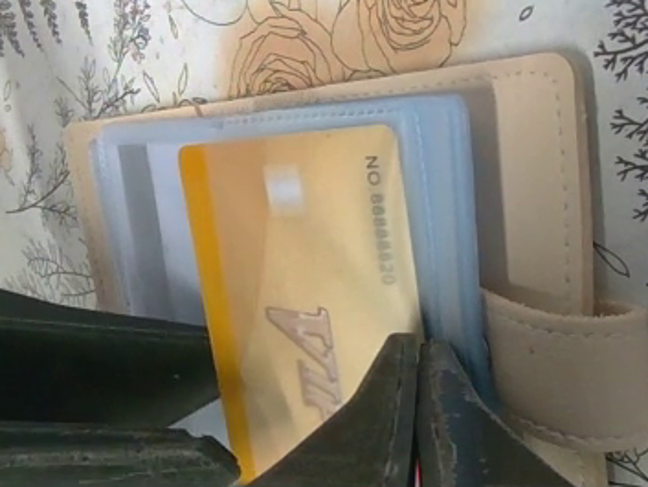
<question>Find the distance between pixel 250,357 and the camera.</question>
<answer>17.8 cm</answer>
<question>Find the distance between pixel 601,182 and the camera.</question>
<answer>12.4 cm</answer>
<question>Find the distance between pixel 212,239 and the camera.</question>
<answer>17.5 cm</answer>
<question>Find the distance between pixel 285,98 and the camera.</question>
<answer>17.4 cm</answer>
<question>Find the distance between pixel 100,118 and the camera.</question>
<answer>23.6 cm</answer>
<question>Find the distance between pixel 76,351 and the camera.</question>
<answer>18.7 cm</answer>
